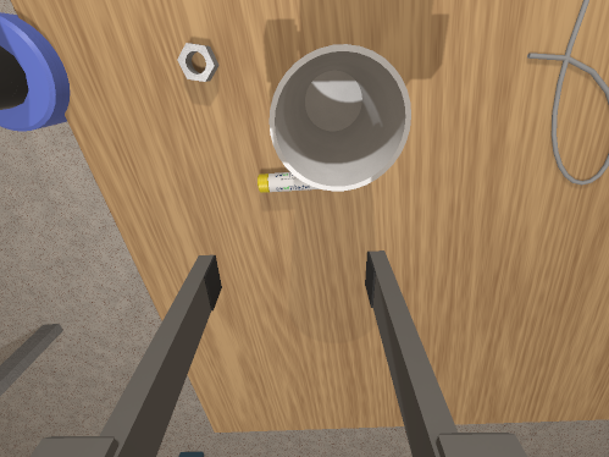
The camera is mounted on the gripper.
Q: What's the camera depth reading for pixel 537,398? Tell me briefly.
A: Close to 44 cm.
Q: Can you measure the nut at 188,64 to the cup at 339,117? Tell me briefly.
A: Looks like 13 cm.
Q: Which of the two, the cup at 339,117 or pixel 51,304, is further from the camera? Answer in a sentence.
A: Pixel 51,304 is further away.
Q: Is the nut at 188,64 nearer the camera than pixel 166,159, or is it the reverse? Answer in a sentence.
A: It's the nut at 188,64.
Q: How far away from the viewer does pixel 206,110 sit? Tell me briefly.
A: Estimated at 28 cm.
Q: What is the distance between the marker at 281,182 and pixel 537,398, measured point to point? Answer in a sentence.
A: That's roughly 46 cm.
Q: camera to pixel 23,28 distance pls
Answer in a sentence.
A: It's 25 cm away.
